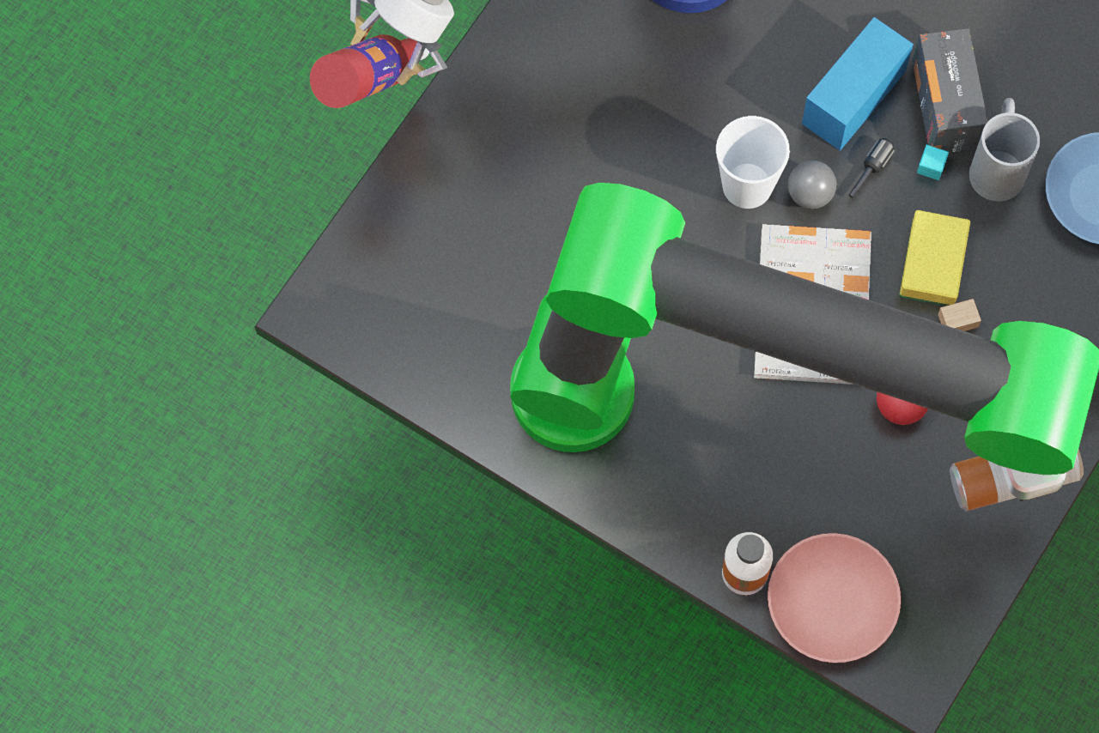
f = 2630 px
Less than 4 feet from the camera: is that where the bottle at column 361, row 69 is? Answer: No.
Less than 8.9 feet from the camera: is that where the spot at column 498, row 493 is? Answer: No.
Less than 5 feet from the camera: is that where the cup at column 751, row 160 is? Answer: No.
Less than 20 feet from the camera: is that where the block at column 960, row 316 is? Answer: Yes.
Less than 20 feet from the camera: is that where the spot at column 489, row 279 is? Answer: Yes.
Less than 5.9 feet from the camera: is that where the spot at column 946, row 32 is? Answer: No.
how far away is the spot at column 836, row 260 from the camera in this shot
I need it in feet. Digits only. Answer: 10.1
